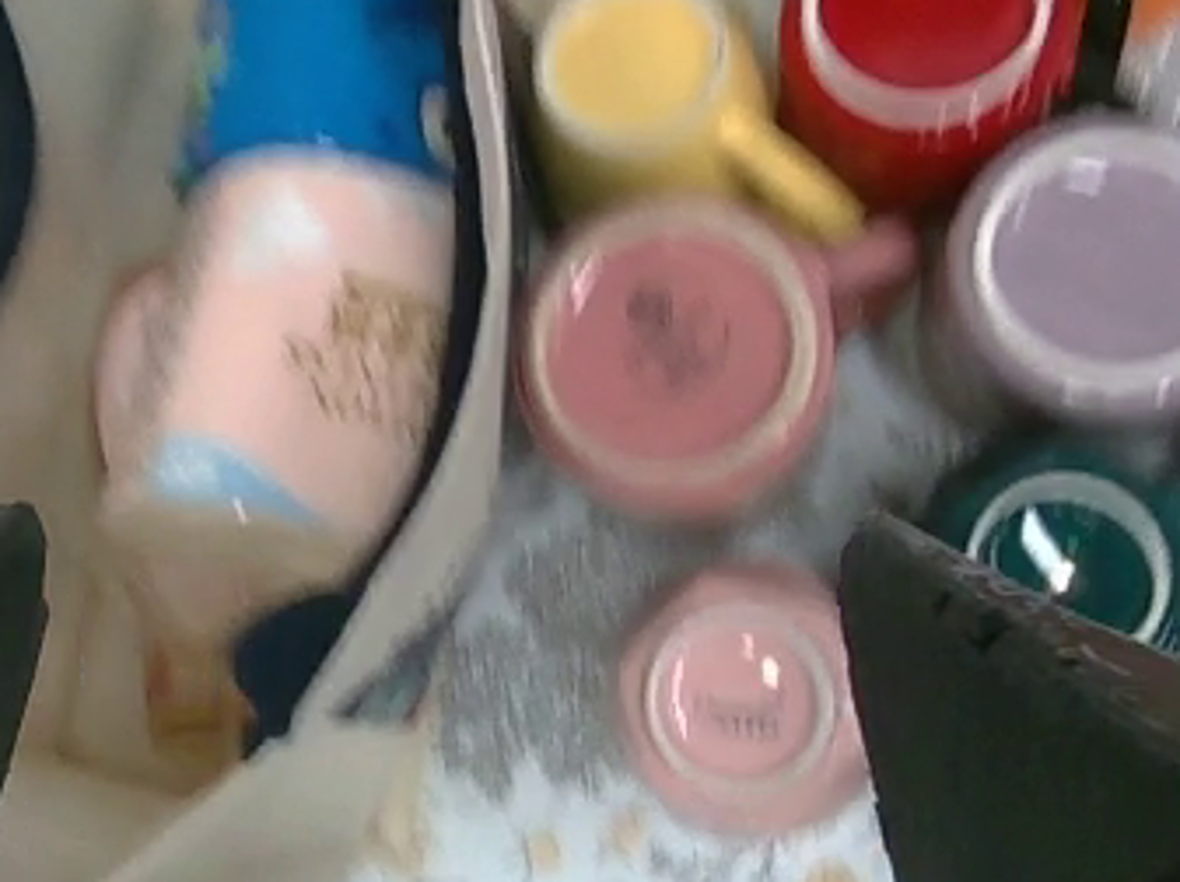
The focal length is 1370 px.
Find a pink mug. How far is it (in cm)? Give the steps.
Location: (674, 355)
Opposite edges: (691, 521), (730, 201)
Apparent size = √((730 - 691)² + (521 - 201)²) = 322 px
Physical size ≈ 8.5 cm
Distance from the camera = focal length · physical size / apparent size = 1370 · 8.5 / 322 = 36.2 cm
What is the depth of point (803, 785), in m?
0.336
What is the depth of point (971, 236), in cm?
37.8
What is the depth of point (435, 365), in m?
0.378
